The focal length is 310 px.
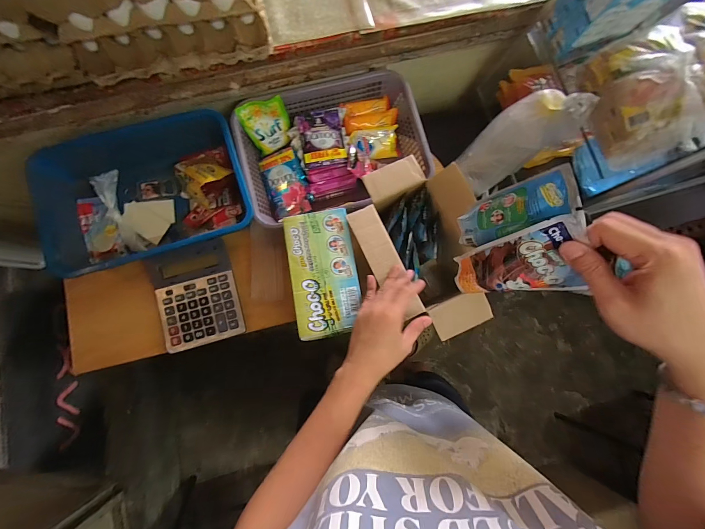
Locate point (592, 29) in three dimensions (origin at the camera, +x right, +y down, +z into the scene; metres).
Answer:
(0.378, -0.371, 0.494)

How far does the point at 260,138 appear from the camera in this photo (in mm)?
630

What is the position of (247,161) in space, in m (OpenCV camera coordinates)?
(-0.200, -0.196, 0.599)

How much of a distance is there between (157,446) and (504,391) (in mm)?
1365

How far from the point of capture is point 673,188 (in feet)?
2.316

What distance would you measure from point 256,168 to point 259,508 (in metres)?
0.545

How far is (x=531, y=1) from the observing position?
0.599m

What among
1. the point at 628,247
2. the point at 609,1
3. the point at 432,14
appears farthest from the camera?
the point at 432,14

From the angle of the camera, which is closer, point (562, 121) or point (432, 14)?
point (562, 121)

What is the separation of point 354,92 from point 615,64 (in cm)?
43.1

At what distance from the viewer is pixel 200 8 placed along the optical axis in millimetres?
456

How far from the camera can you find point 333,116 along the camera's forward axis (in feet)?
2.030

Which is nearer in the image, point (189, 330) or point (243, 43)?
point (243, 43)

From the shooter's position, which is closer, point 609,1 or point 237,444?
point 609,1

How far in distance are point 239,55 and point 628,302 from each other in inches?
25.01

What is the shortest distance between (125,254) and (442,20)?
75.1cm

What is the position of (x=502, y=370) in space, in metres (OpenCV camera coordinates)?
(0.655, 0.462, 1.371)

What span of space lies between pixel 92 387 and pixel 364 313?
1372 mm

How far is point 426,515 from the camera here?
26.5 centimetres

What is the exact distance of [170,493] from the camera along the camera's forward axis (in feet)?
3.657

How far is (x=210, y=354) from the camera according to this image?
1.253 metres

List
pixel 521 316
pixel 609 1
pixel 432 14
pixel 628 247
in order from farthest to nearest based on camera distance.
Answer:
pixel 521 316 → pixel 432 14 → pixel 609 1 → pixel 628 247

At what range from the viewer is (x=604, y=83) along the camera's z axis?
48.4cm
